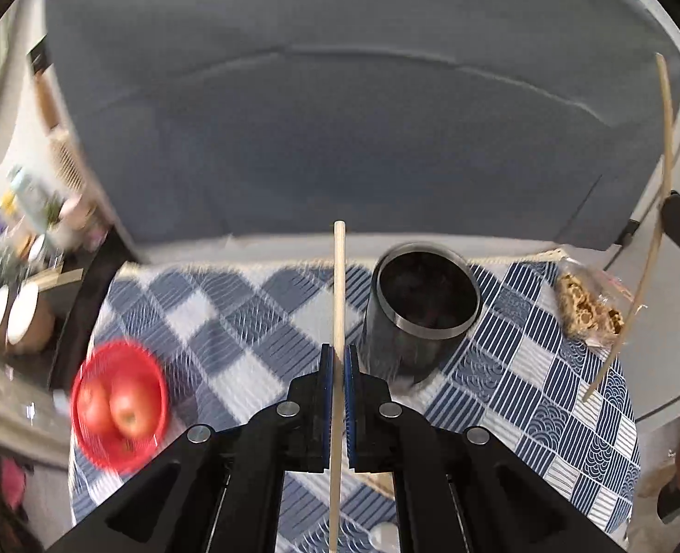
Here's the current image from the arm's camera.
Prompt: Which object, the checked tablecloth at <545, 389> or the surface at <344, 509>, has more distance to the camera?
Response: The checked tablecloth at <545, 389>.

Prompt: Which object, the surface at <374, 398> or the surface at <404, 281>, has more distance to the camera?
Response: The surface at <404, 281>.

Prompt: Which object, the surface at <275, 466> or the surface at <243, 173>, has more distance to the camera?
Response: The surface at <243, 173>.

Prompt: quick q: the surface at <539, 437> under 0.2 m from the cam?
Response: No.

